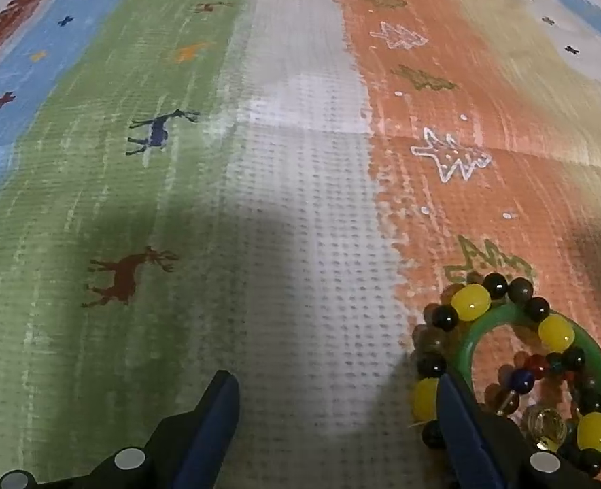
Which of the point at <517, 312> and the point at <490, 31> is at the greater distance from the camera?
1. the point at <490, 31>
2. the point at <517, 312>
=> 1. the point at <490, 31>
Which of the point at <585, 111> and the point at <358, 483> is at the greater distance from the camera?
1. the point at <358, 483>
2. the point at <585, 111>
=> 2. the point at <585, 111>
From where this photo was taken, how far away is the point at <468, 186>?
1. 475 mm
2. 184 mm
3. 114 mm
4. 295 mm
=> 2. 184 mm
So how far is the point at <585, 111> from the point at <517, 312>?
1. 581 mm
2. 124 mm
3. 347 mm
4. 207 mm
=> 4. 207 mm
